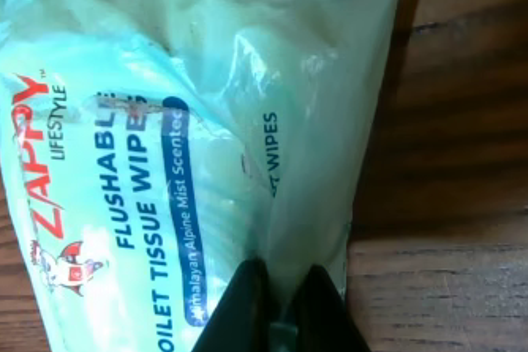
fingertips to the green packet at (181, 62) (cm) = left by 1.9; up by 4.0; forward by 1.3
